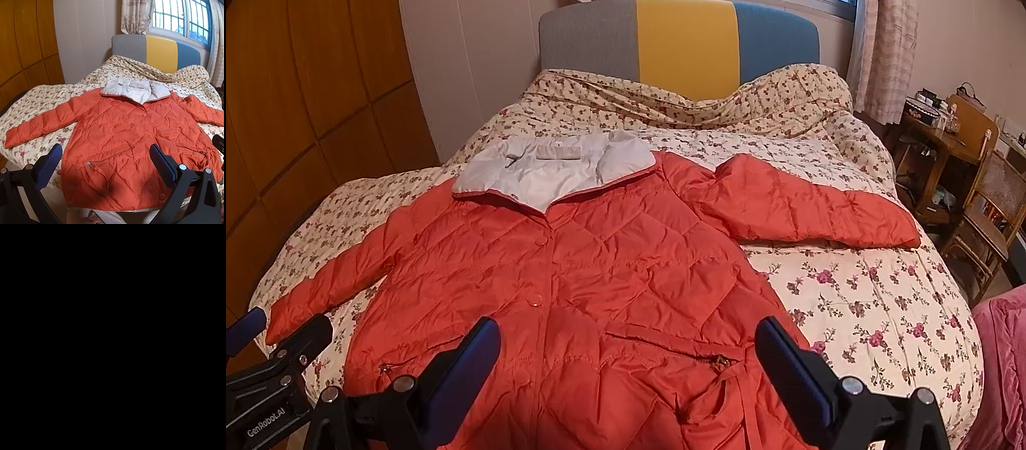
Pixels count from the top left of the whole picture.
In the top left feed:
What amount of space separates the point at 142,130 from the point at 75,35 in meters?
1.646

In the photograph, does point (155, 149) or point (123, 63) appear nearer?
point (155, 149)

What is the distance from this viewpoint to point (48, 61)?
1.255 metres

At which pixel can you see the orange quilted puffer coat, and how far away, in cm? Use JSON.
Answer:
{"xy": [123, 137], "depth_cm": 31.1}

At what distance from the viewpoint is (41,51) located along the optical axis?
104.6 cm

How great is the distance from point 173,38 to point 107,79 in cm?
124.1

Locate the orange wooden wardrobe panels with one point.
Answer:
(3, 60)

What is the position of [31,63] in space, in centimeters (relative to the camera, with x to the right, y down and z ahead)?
(-99.1, -62.8, 93.8)

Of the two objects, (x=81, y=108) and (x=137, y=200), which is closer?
(x=137, y=200)

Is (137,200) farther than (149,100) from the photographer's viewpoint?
No

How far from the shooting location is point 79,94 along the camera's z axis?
0.564 metres

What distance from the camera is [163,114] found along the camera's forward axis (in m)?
0.409

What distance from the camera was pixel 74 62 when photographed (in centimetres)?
154.9

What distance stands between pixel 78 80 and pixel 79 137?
65.65 inches

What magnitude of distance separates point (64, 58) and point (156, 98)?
1.687 m

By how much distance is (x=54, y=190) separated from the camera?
198 mm

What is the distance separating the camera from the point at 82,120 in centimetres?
37.0

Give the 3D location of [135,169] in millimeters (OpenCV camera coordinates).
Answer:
(61, 140, 228)

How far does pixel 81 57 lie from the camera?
1.474 m
